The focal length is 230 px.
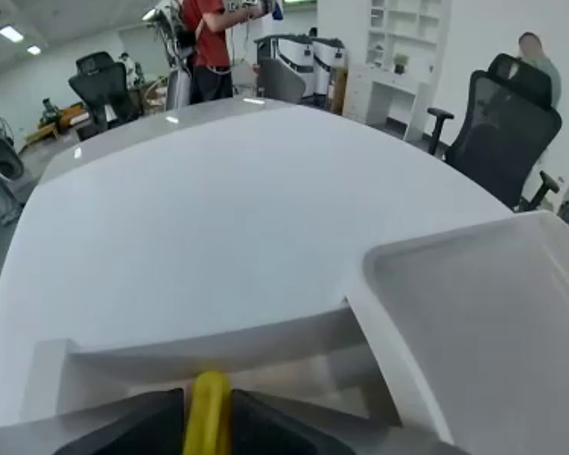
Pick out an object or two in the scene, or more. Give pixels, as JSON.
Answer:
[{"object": "open white box", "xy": [181, 352]}]

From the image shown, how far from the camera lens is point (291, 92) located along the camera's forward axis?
153.1cm

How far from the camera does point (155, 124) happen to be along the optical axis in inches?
19.38

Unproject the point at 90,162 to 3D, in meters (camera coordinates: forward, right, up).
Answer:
(0.359, -0.371, 0.156)

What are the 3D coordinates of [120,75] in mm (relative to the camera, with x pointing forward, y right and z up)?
(1486, -1207, 1354)

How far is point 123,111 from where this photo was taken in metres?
1.723

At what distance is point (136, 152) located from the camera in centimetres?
36.6

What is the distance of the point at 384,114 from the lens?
107.78 inches

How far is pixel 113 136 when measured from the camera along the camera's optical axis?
470mm

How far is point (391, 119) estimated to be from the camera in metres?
2.703

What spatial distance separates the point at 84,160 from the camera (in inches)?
14.67
